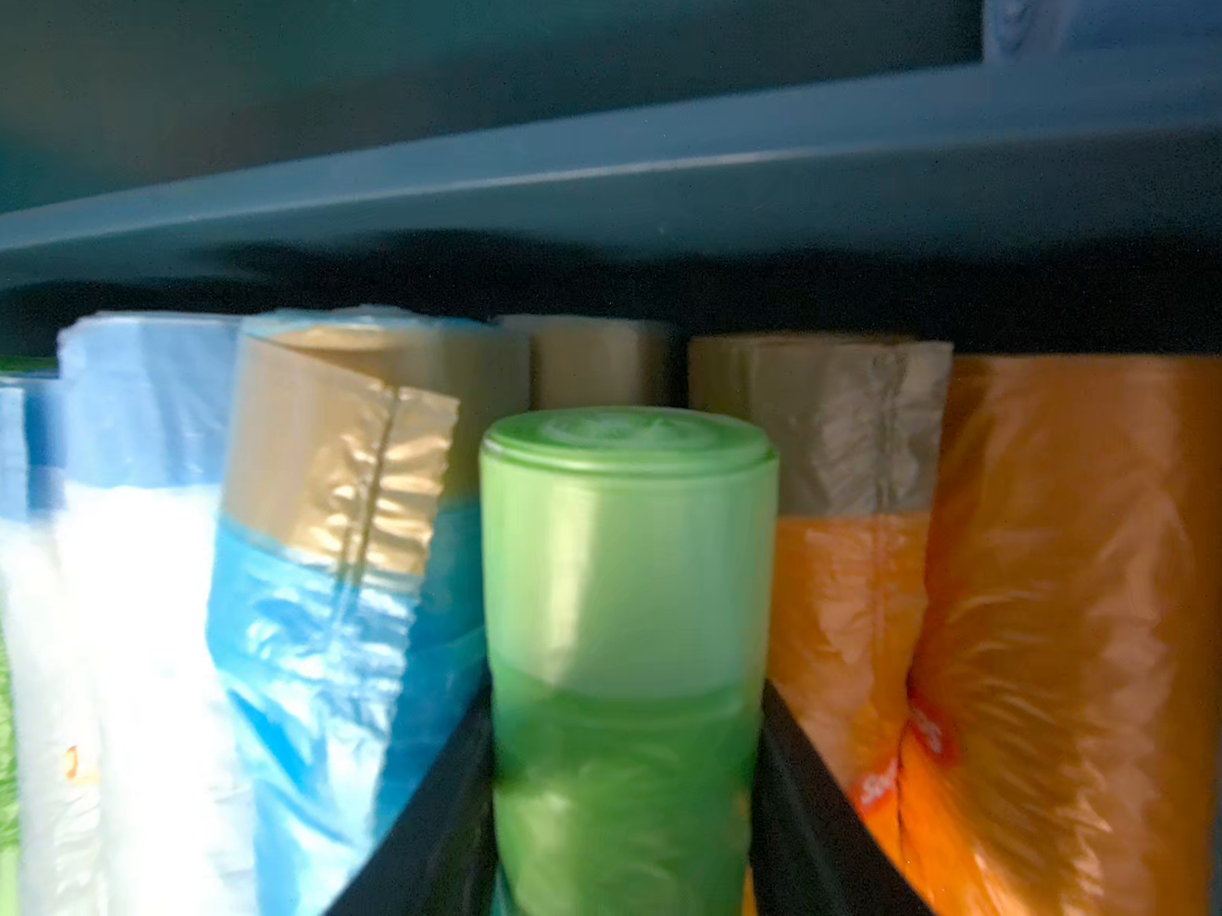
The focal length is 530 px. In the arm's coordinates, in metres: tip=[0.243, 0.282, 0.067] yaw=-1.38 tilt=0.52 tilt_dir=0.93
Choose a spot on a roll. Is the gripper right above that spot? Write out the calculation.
Roll: at (625, 586)
Going straight down, the gripper lands at: (628, 731)
Offset right in the picture ≈ 0.008 m
Offset up in the picture ≈ 0.034 m
Picture right, in the arm's axes = (cos(yaw), sin(yaw)) = (cos(-1.38), sin(-1.38)) = (0.190, -0.982)
Picture up, in the arm's axes = (-sin(yaw), cos(yaw)) = (0.982, 0.190)
Move = offset right · picture right + offset up · picture up = 0.008 · (0.190, -0.982) + 0.034 · (0.982, 0.190) = (0.035, -0.001) m
Goal = tip + move = (0.243, 0.282) + (0.035, -0.001) = (0.278, 0.281) m
Distance to move = √(0.035² + (-0.001)²) = 0.035 m
Lined up (within 0.02 m)? 0.035 ≥ 0.02, so no
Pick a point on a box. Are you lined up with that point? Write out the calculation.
Box: at (585, 196)
Going straight down, the gripper lands at: (628, 731)
Offset right in the picture ≈ -0.003 m
Offset up in the picture ≈ 0.083 m
Picture right, in the arm's axes = (cos(yaw), sin(yaw)) = (cos(-1.38), sin(-1.38)) = (0.190, -0.982)
Picture up, in the arm's axes = (-sin(yaw), cos(yaw)) = (0.982, 0.190)
Move = offset right · picture right + offset up · picture up = -0.003 · (0.190, -0.982) + 0.083 · (0.982, 0.190) = (0.081, 0.019) m
Goal = tip + move = (0.243, 0.282) + (0.081, 0.019) = (0.324, 0.301) m
Distance to move = √(0.081² + 0.019²) = 0.083 m
Lined up (within 0.02 m)? 0.083 ≥ 0.02, so no
